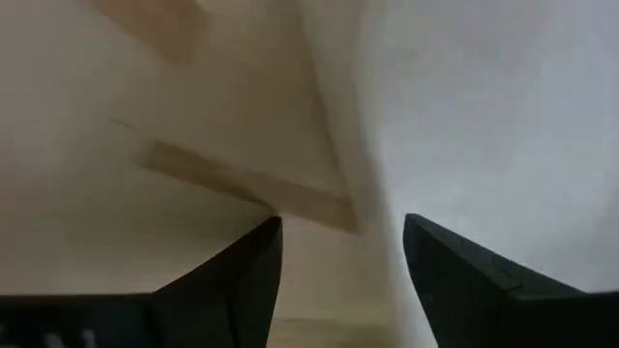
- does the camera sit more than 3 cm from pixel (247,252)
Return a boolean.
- True
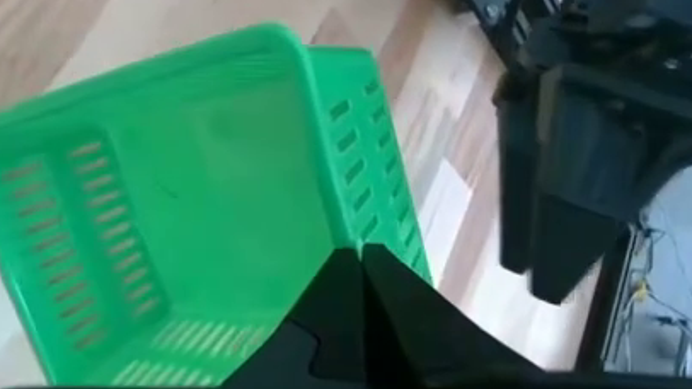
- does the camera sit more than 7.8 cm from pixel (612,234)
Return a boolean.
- True
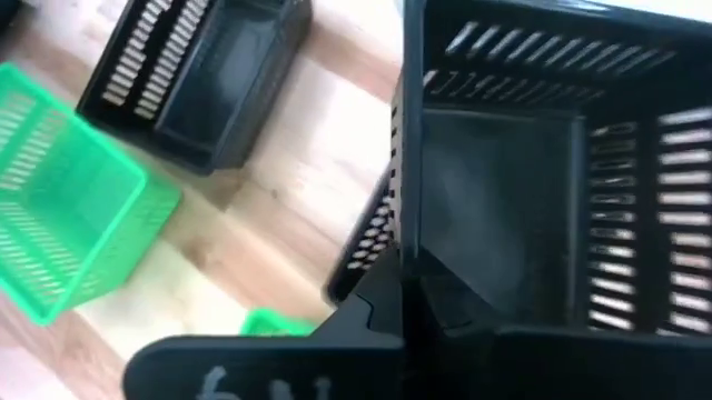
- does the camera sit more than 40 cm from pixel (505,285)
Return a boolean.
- False
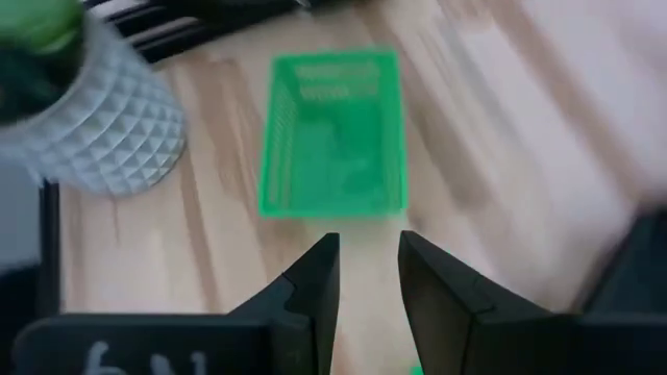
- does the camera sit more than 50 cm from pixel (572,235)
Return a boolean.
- False
